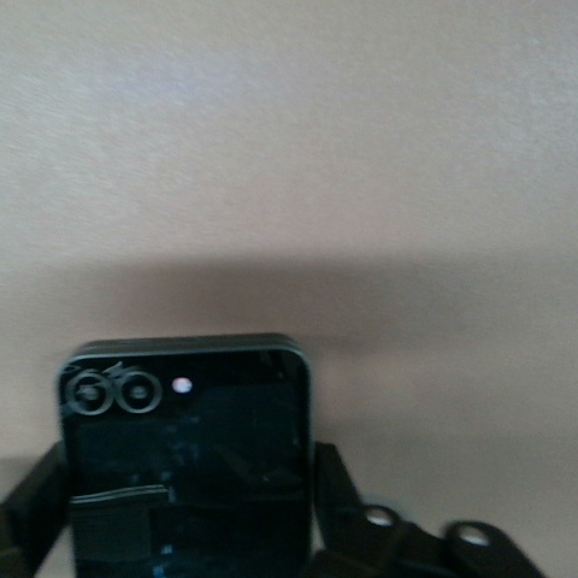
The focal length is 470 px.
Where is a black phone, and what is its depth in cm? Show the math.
Position in the image: (188, 440)
Endpoints: (66, 463), (312, 454)
Apparent span = √((312 − 66)² + (463 − 454)²) = 246 px
Actual span ≈ 7.0 cm
Distance = focal length × actual span / apparent span = 470 × 7.0 / 246 = 13.4 cm
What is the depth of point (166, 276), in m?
0.14
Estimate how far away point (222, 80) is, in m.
0.13
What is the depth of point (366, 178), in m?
0.14
